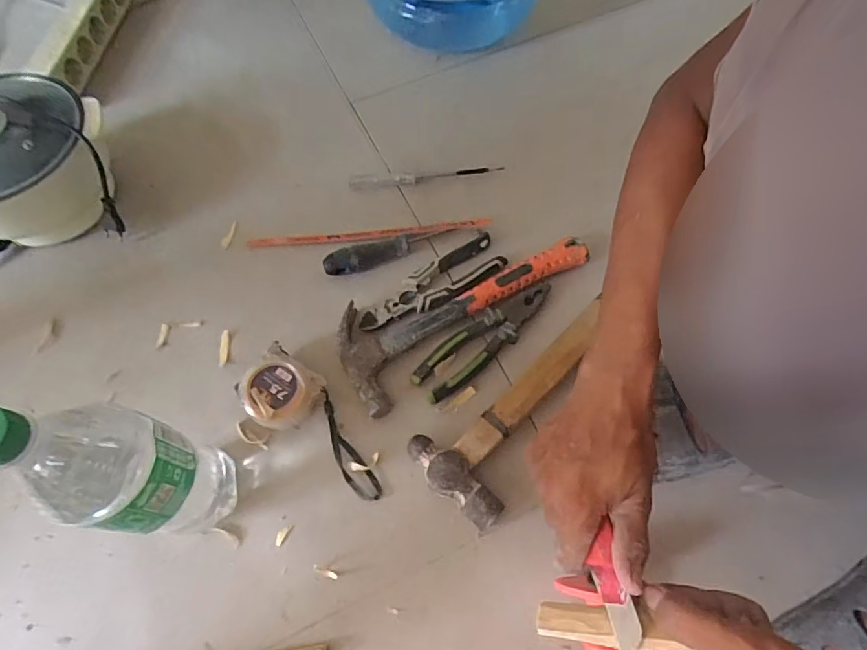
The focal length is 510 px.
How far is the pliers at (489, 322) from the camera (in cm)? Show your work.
Edge pixels: (430, 393), (550, 291)
Actual size across the line of sight: about 17.7 cm
Size in the image = sqrt((550 - 430)^2 + (393 - 291)^2) = 157 px
Depth = focal length * actual size / size in the image = 510 * 17.7 / 157 = 57.5 cm
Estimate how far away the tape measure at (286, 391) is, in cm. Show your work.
Edge pixels: (248, 370), (308, 416)
Actual size across the line of sight: about 7.9 cm
Size in the image = sqrt((308 - 248)^2 + (416 - 370)^2) = 76 px
Depth = focal length * actual size / size in the image = 510 * 7.9 / 76 = 53.0 cm
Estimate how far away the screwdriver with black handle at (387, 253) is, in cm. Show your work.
Edge pixels: (328, 254), (453, 230)
Actual size across the line of sight: about 15.5 cm
Size in the image = sqrt((453 - 328)^2 + (254 - 230)^2) = 127 px
Depth = focal length * actual size / size in the image = 510 * 15.5 / 127 = 62.2 cm
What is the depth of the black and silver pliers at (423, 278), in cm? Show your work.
Edge pixels: (357, 322), (490, 245)
Actual size across the line of sight: about 18.1 cm
Size in the image = sqrt((490 - 357)^2 + (322 - 245)^2) = 154 px
Depth = focal length * actual size / size in the image = 510 * 18.1 / 154 = 59.9 cm
